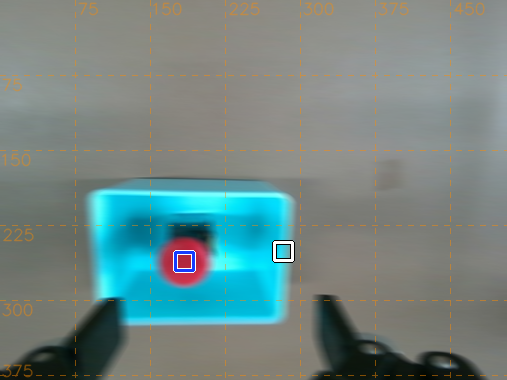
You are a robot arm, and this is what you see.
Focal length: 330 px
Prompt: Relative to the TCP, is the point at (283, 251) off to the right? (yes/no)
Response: Yes.

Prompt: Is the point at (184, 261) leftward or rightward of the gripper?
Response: Left.

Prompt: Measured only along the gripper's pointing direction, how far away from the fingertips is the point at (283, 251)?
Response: 9.7 centimetres.

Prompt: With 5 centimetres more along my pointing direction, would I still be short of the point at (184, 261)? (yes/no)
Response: Yes.

